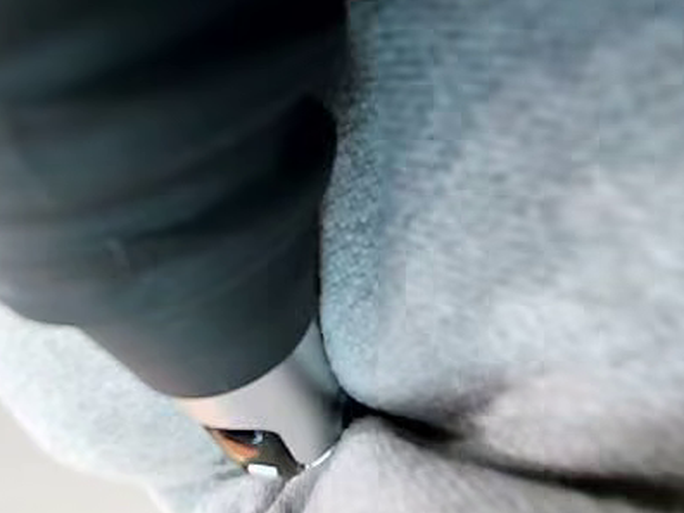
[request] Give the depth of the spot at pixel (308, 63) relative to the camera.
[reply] 2.2 in
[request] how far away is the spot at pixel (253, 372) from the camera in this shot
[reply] 3.1 in
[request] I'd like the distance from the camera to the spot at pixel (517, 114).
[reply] 3.2 in
